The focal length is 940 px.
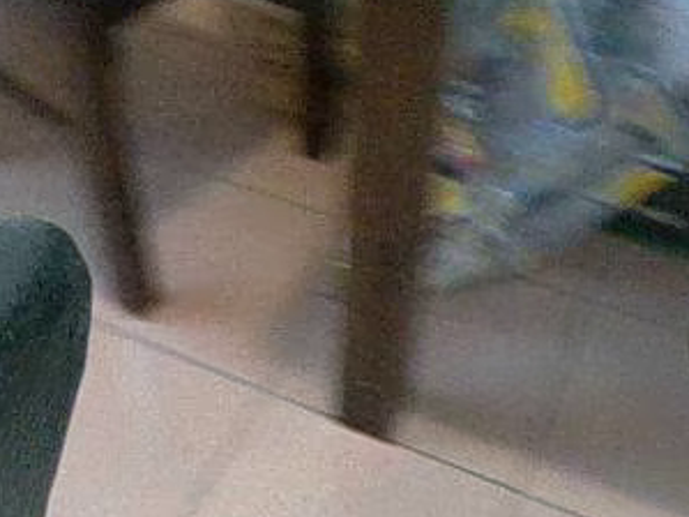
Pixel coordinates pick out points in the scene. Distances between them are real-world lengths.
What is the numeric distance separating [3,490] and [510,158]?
0.918 meters

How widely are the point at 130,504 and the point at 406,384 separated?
281 millimetres

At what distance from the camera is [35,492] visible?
0.087 metres

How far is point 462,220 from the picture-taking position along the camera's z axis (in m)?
1.002

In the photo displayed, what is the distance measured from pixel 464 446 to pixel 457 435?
0.58 inches

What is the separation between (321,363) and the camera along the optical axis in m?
0.998

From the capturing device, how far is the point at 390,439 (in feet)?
3.078

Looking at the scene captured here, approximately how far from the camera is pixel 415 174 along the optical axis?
2.295 feet

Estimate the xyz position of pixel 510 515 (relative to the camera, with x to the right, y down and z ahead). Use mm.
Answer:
(155, 239, 889)

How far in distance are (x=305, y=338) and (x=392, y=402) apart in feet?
0.518

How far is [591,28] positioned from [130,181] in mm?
476

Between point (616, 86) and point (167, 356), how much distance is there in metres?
0.540

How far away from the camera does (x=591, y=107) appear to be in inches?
35.40

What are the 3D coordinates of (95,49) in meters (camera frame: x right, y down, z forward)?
(-0.215, -0.180, 0.807)

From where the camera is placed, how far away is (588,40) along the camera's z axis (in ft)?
2.997

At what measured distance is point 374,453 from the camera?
0.928 meters

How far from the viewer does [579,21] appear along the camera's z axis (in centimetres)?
90.7

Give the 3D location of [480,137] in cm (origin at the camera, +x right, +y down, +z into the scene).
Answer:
(14.6, -13.0, 101.7)
